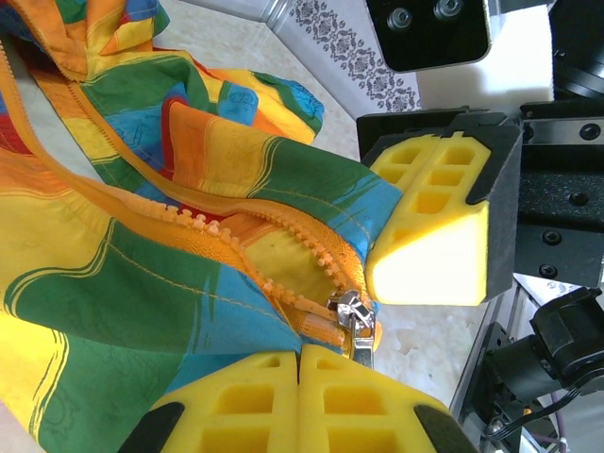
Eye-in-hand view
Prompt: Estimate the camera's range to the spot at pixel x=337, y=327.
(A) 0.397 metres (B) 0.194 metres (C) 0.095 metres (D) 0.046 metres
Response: (C) 0.095 metres

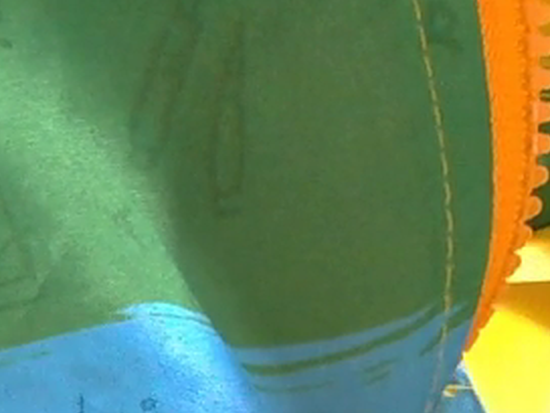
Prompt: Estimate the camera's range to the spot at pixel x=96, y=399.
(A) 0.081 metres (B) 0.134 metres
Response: (B) 0.134 metres

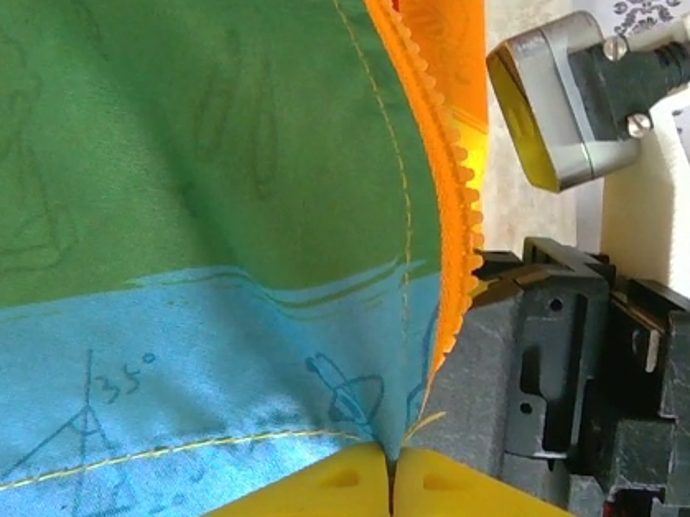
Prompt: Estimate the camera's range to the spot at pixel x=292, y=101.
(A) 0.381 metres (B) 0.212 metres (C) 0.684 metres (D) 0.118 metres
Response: (D) 0.118 metres

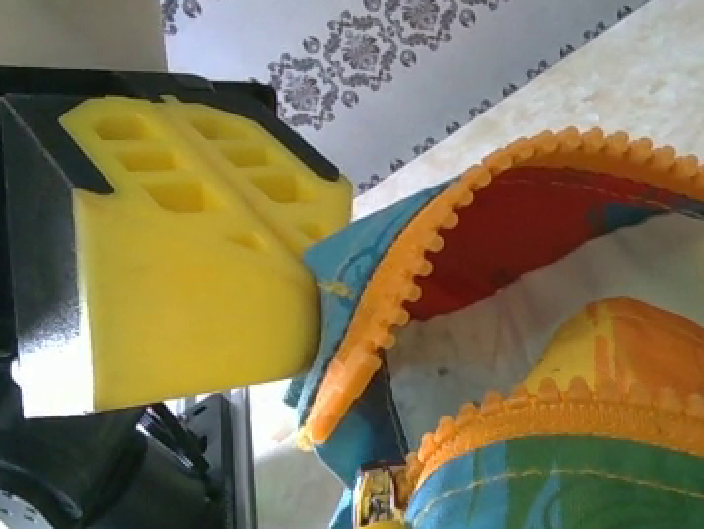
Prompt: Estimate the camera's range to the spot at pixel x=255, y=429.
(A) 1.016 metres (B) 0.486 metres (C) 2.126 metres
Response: (B) 0.486 metres

